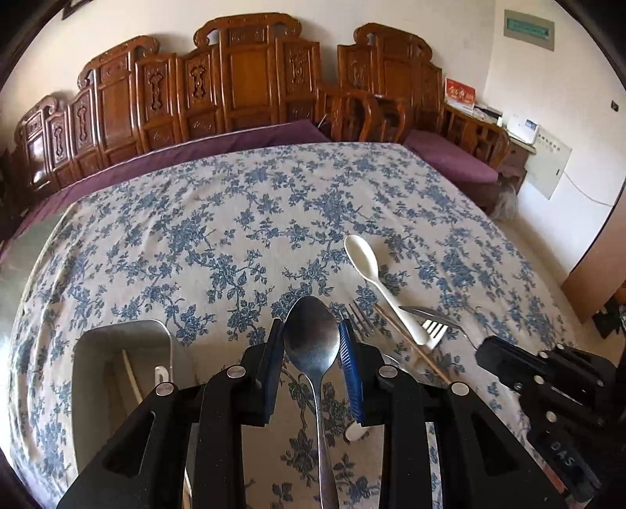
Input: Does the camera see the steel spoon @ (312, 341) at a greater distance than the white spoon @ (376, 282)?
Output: No.
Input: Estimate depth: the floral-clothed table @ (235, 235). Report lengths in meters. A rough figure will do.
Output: Somewhere near 0.32 m.
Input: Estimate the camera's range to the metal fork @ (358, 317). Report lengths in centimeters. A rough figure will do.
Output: I'd say 24 cm.
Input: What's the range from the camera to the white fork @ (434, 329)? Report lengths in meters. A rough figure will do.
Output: 0.22 m from the camera.
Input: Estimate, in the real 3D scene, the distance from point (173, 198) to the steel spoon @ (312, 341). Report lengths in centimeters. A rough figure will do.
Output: 41 cm
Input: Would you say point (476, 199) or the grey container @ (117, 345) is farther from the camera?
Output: The more distant is point (476, 199).
